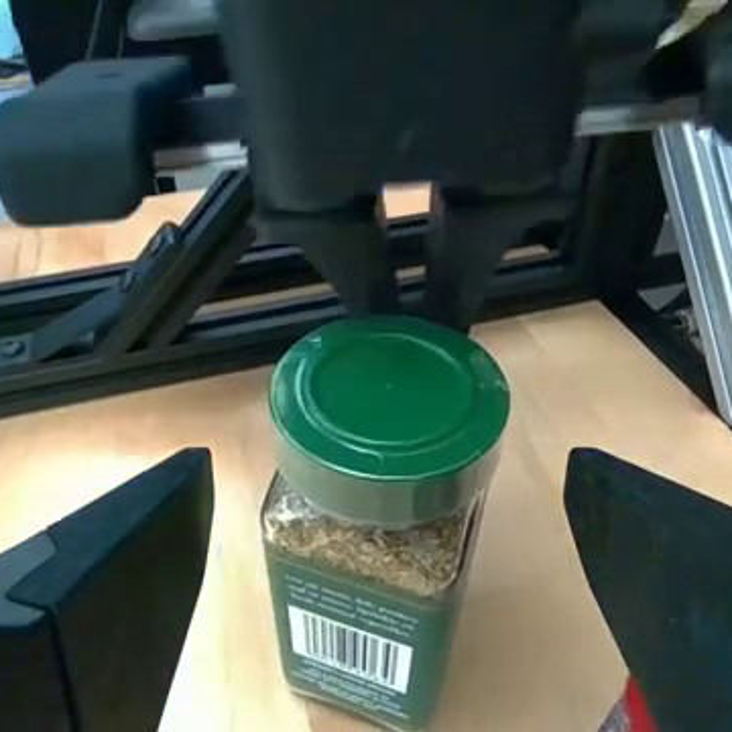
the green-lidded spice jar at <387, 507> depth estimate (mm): 111
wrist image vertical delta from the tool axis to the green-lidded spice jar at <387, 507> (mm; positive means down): 4
